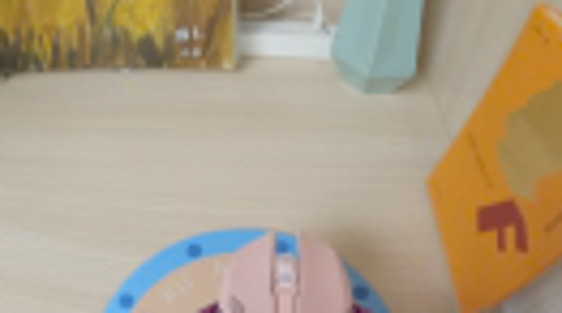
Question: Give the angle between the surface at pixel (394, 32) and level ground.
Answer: 83 deg

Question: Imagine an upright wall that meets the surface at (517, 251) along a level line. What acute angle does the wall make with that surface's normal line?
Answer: 84 deg

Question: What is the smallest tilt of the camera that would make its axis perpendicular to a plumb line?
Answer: 48 deg

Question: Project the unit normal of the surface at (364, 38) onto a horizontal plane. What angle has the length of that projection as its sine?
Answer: 84 deg

